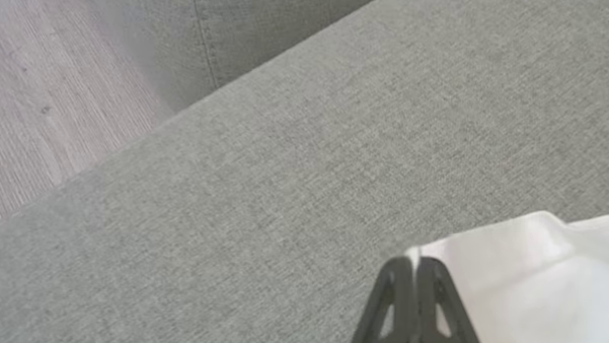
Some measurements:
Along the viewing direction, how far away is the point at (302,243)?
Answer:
The point at (302,243) sits about 6.7in away.
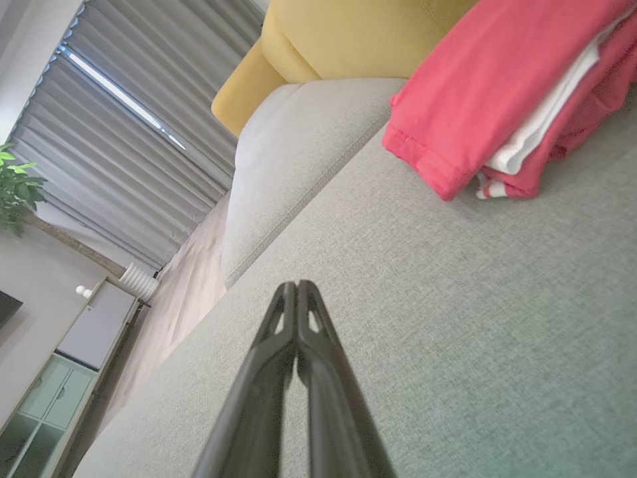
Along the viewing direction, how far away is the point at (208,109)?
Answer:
The point at (208,109) sits about 132.3in away.
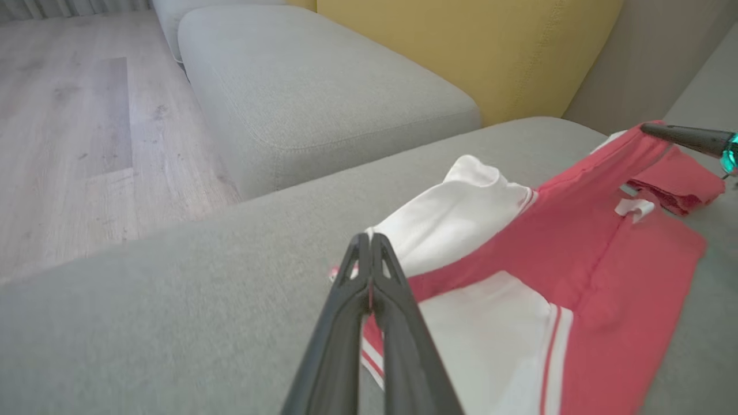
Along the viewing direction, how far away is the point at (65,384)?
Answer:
The point at (65,384) sits about 6.8in away.
